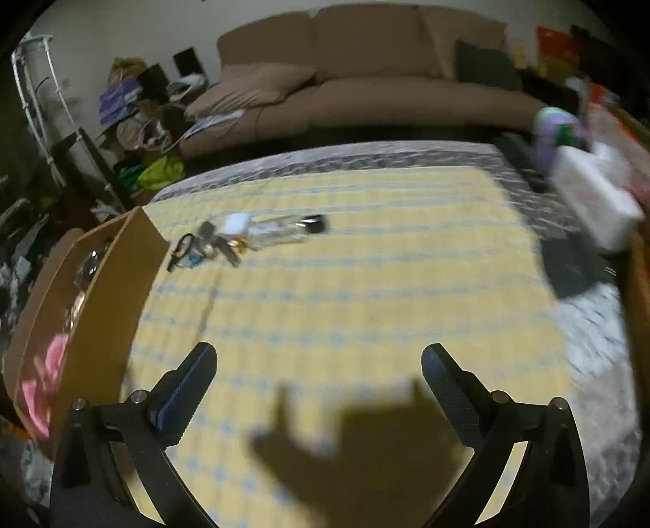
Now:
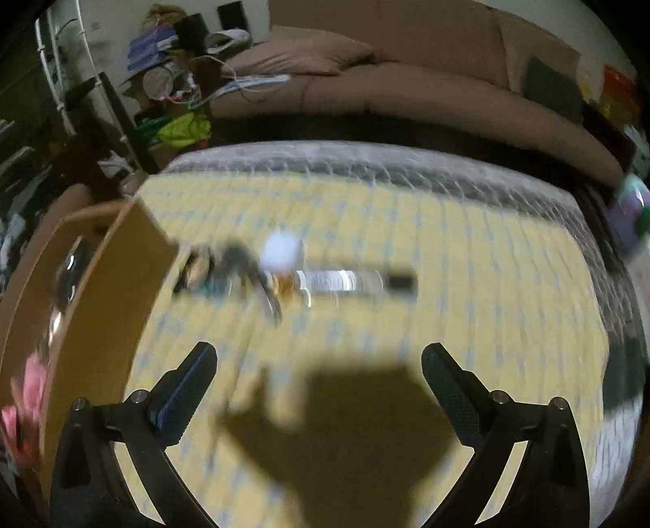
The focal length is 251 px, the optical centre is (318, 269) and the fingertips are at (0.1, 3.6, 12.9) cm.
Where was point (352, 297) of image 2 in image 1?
[284, 240]
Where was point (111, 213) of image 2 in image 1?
[120, 221]
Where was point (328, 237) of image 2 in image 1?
[269, 213]
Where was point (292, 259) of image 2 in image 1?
[243, 226]
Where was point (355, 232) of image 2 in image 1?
[287, 206]
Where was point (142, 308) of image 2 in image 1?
[143, 290]
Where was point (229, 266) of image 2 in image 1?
[204, 240]
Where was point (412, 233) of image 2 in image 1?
[328, 197]
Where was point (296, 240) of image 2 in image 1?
[246, 215]
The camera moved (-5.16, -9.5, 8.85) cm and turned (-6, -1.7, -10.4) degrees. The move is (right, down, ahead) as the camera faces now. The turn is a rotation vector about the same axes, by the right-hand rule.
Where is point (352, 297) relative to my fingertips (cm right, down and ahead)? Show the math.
Same point in image 1: (284, 240)
Lens distortion: small
Without the rotation = (284, 240) rotated by (6, 1.7, 10.4) degrees = (299, 208)
Disparity in y = 208 - 297 = -89 px
Pixels from centre = 208 - 269 = -61 px
Depth = (focal length * move down - pixels from centre * move ahead) / disparity = (251 * (-9.5) - (-61) * 8.85) / (-89) = (-2384.5 - (-539.85)) / (-89) = -1844.65 / (-89) = 20.7 cm
Right of the camera = (x - centre x) * depth / focal length = (352 - 318) * 20.7 / 251 = 2.8 cm
Down from the camera = (y - centre y) * depth / focal length = (297 - 269) * 20.7 / 251 = 2.3 cm
From the fingertips = (right, down, depth) - fingertips = (2.8, 2.3, 20.7) - (0.1, 3.6, 12.9) = (2.7, -1.3, 7.8) cm
Between the fingers? no
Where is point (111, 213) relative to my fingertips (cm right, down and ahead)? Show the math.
Same point in image 1: (120, 221)
Lens distortion: too large to triangulate
Depth by eye: about 19.8 cm
Right of the camera: about -22.6 cm
Down from the camera: about -6.2 cm
From the fingertips = (right, down, depth) - fingertips = (-22.6, -6.2, 19.8) - (0.1, 3.6, 12.9) = (-22.7, -9.8, 6.9) cm
Between the fingers? no
